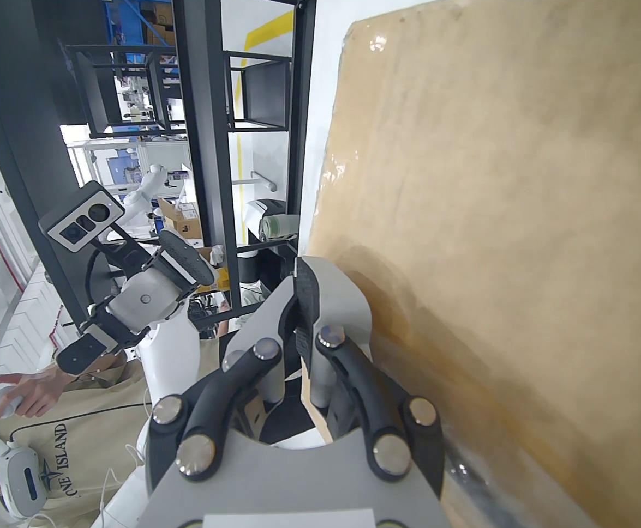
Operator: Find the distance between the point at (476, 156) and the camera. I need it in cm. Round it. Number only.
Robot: 6
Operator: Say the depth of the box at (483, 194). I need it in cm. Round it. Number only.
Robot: 6
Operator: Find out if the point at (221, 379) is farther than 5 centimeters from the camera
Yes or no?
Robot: Yes
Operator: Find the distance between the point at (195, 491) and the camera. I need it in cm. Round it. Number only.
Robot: 5
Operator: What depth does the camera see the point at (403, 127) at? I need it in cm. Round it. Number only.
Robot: 8
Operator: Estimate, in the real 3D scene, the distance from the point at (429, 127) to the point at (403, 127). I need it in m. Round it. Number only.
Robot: 0.01
